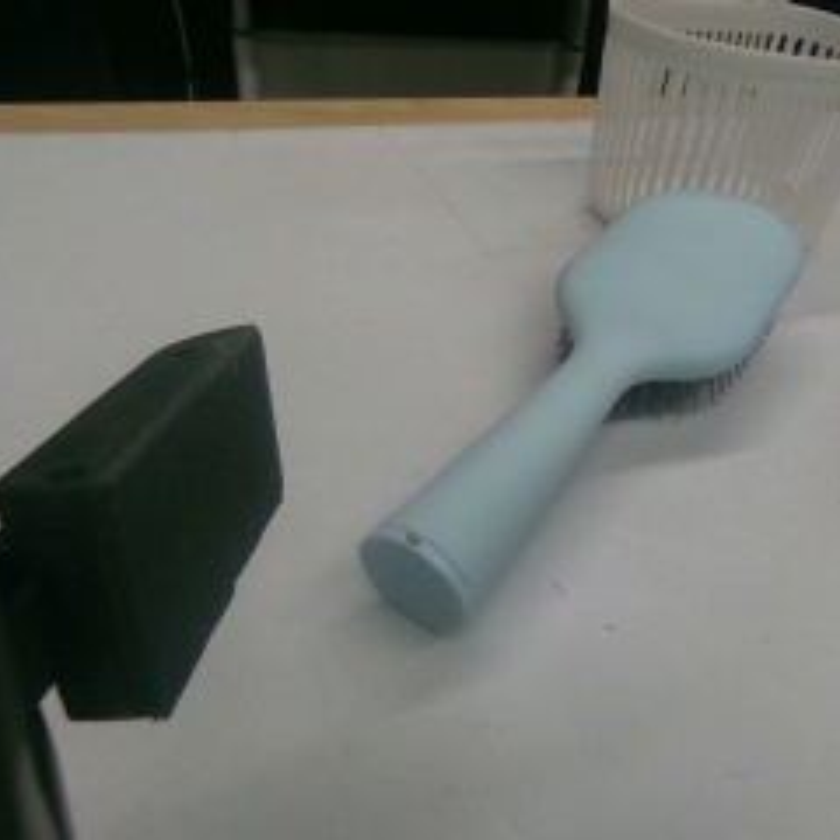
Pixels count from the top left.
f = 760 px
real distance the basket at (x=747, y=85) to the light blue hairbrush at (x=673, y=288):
11 centimeters
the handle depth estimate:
17 centimeters
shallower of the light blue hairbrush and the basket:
The light blue hairbrush
